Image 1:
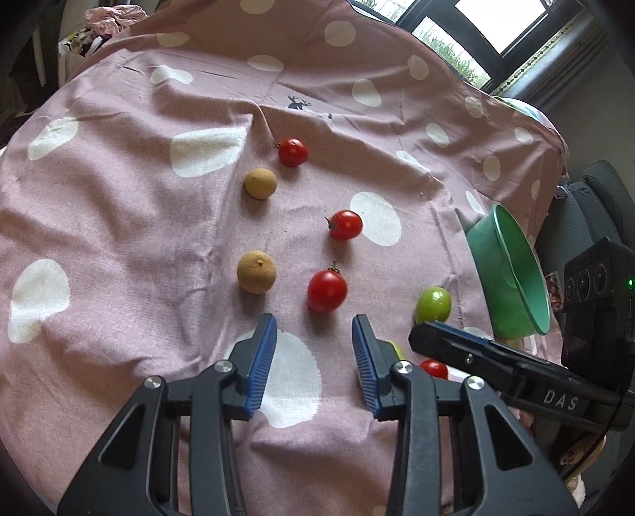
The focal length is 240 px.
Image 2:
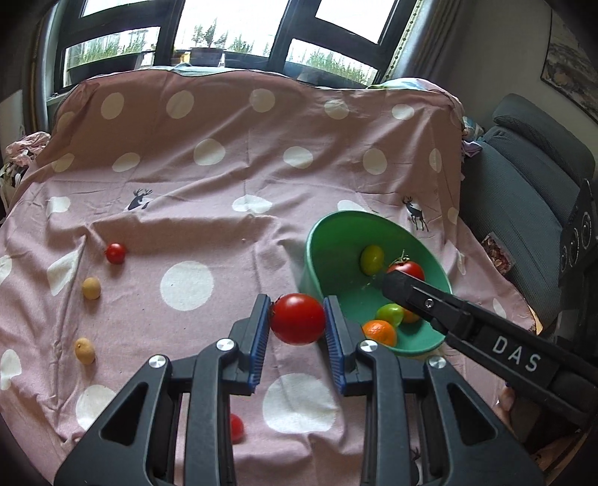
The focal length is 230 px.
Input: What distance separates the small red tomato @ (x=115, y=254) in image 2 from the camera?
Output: 22.1 centimetres
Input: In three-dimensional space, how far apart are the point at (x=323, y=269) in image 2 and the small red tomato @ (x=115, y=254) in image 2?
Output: 28.2 centimetres
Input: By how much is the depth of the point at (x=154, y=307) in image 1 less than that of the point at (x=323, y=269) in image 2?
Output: 20.1 centimetres
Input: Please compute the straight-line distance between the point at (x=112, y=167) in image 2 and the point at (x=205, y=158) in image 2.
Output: 21.9 centimetres
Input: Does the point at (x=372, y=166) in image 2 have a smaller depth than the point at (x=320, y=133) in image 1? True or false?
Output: False
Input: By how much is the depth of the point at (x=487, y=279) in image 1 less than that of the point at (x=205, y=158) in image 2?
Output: 17.7 centimetres
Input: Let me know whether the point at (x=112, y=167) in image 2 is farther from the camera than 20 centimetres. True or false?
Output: True
